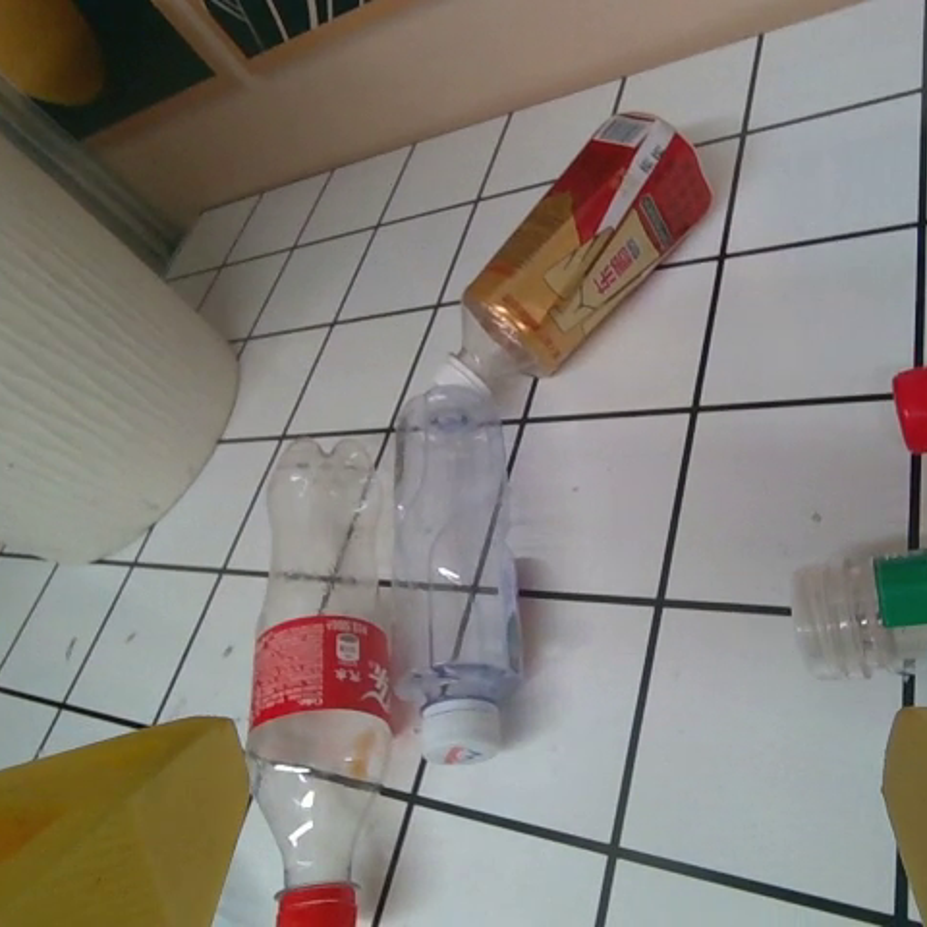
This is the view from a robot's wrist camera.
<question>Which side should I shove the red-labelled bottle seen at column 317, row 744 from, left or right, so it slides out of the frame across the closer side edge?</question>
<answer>right</answer>
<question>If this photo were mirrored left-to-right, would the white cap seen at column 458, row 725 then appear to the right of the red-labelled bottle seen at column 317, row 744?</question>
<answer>no</answer>
